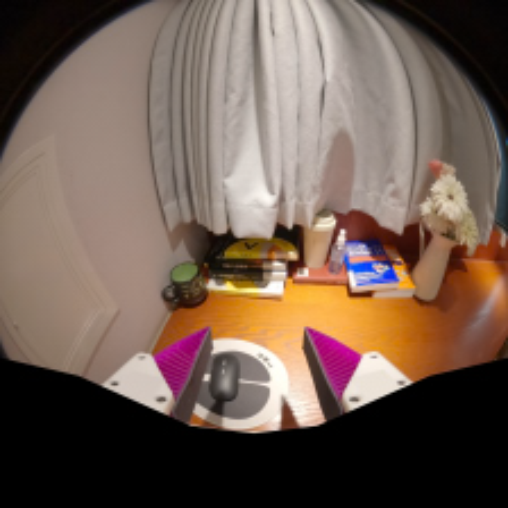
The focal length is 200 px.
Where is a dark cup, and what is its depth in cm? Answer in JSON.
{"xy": [187, 289], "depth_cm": 47.3}
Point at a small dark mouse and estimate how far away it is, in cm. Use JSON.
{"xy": [225, 377], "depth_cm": 31.7}
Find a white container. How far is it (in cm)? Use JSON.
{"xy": [318, 236], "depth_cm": 49.7}
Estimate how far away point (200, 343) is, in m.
0.123
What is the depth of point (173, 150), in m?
0.409
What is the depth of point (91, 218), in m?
0.246
